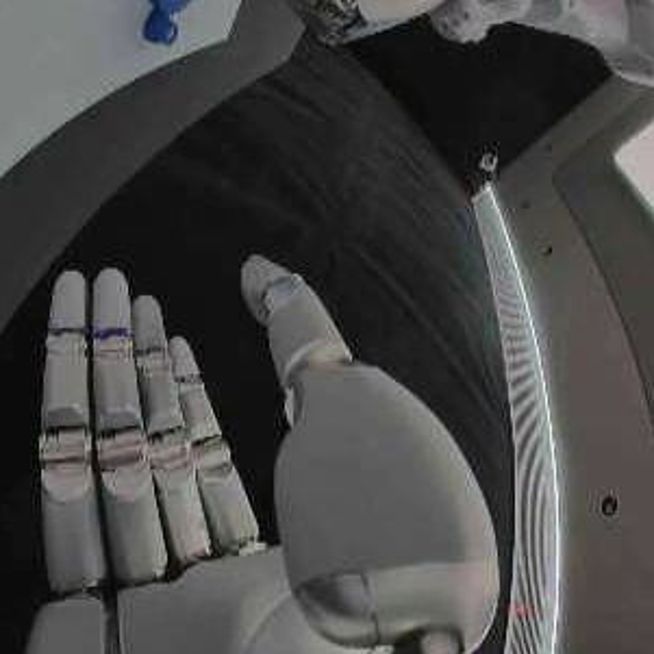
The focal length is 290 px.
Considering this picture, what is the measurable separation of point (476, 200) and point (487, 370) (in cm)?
211.9

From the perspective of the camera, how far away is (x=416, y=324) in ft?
3.76

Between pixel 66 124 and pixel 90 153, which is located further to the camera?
pixel 90 153

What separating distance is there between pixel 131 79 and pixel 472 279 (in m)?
2.13

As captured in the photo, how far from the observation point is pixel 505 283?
2356mm

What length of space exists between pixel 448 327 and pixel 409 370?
1.574 ft

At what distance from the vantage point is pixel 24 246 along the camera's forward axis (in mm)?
137

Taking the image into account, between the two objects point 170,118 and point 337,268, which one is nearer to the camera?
point 170,118

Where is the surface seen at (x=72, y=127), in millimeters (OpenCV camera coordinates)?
(-164, -121, 135)

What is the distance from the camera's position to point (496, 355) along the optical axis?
1.81m

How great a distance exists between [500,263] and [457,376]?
1723 millimetres

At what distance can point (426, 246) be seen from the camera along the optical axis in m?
1.52

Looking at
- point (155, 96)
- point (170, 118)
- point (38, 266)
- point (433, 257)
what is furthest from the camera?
point (433, 257)

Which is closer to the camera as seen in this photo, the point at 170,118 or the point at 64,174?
the point at 64,174

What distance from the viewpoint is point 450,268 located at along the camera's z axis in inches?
66.21

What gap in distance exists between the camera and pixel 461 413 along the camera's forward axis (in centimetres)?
119.3

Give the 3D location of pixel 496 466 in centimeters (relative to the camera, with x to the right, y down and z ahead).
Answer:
(89.4, 52.7, 131.8)

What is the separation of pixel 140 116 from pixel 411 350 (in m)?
1.00

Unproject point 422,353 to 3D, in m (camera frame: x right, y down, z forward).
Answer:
(0.371, 0.073, 1.112)

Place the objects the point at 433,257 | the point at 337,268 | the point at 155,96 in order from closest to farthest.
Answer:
the point at 155,96
the point at 337,268
the point at 433,257

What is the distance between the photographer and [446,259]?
167.0 centimetres

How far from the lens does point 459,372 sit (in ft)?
4.26

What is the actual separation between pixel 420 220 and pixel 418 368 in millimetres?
822
